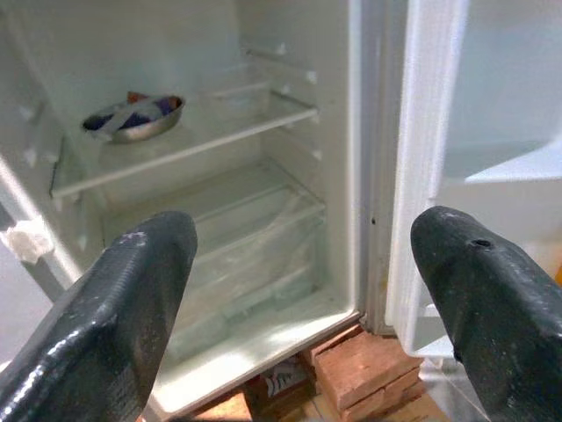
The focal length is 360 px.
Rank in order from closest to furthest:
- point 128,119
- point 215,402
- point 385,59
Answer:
point 385,59 < point 128,119 < point 215,402

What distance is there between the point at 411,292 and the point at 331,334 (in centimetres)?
26.5

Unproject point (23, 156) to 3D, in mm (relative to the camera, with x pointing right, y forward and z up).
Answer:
(-282, 390, 59)

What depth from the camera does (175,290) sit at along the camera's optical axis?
8.6cm

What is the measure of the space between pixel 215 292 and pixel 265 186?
242mm

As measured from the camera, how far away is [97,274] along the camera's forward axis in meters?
0.06

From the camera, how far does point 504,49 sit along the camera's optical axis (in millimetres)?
354

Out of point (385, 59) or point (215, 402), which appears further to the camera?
point (215, 402)

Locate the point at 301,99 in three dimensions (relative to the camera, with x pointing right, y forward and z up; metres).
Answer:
(0.032, 0.581, 0.179)

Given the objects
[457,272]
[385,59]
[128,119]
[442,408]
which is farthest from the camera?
[442,408]

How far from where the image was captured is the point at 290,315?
0.73 m

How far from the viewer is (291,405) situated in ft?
2.67

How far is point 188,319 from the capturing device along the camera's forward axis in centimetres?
63.5

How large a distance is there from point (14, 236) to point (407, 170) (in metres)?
0.43

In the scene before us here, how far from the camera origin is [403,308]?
554mm

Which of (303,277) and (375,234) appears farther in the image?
(303,277)

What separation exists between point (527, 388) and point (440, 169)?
0.36m

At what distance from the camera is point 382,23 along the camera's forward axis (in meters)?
0.39

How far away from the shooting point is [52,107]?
0.58 meters

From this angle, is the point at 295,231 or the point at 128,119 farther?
the point at 295,231

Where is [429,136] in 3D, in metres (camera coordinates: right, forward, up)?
(0.156, 0.376, 0.077)

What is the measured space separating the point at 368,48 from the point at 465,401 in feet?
2.54

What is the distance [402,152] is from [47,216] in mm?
414
